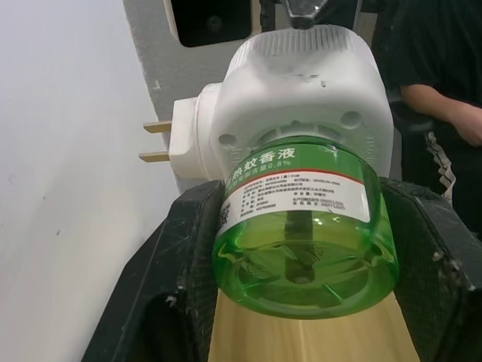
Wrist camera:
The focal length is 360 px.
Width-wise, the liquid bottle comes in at 4cm.
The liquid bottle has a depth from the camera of 7cm.
